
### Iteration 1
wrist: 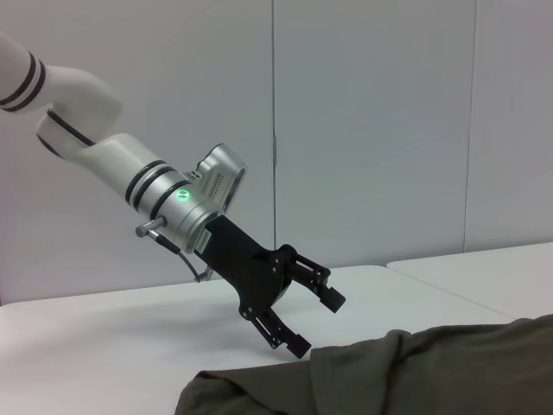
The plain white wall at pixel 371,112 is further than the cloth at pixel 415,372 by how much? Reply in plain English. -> My estimate is 43 centimeters.
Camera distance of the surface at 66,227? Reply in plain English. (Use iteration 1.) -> About 75 centimeters.

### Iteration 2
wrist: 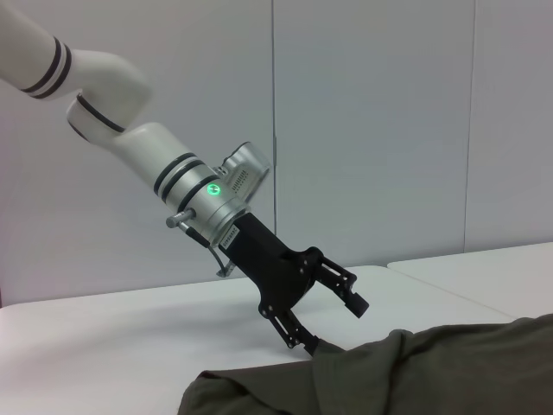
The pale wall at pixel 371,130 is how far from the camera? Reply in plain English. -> I'd estimate 92 centimeters.
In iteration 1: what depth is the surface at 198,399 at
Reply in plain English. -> 44 centimeters.
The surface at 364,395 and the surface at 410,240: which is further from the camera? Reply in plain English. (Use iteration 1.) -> The surface at 410,240 is more distant.
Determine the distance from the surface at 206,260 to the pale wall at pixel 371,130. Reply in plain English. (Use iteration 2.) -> Looks like 36 centimeters.
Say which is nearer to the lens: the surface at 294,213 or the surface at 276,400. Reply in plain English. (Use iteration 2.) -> The surface at 276,400 sits closer.
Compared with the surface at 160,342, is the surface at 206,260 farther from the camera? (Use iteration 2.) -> Yep
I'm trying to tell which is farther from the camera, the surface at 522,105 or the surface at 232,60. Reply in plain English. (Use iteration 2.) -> The surface at 522,105.
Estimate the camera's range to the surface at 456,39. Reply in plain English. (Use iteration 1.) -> Around 95 centimeters.
